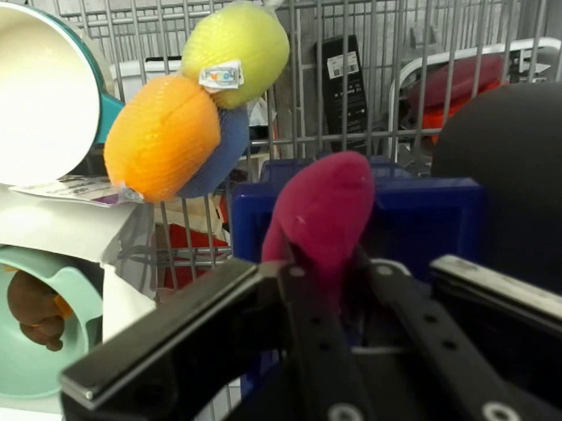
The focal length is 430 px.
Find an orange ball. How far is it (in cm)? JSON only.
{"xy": [165, 136], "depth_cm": 24.3}
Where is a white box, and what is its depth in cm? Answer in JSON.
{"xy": [97, 234], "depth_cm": 27.6}
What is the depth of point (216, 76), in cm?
25.9
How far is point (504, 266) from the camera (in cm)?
23.2
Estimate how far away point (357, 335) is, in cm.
13.3
